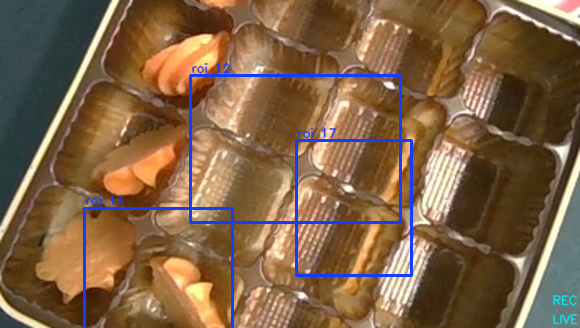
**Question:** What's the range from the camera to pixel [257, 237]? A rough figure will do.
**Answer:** 30cm

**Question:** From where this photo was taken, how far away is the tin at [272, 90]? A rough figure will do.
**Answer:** 31cm

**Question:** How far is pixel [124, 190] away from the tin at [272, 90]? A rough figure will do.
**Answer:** 8cm

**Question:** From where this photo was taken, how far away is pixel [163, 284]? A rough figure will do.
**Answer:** 27cm

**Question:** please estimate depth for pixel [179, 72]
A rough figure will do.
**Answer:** 27cm

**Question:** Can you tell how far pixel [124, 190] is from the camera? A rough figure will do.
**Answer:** 27cm

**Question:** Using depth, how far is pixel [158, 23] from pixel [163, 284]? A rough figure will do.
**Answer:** 10cm

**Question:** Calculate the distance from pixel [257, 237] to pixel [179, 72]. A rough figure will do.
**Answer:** 8cm

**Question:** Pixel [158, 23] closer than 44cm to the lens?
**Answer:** yes

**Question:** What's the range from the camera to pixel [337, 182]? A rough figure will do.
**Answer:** 27cm

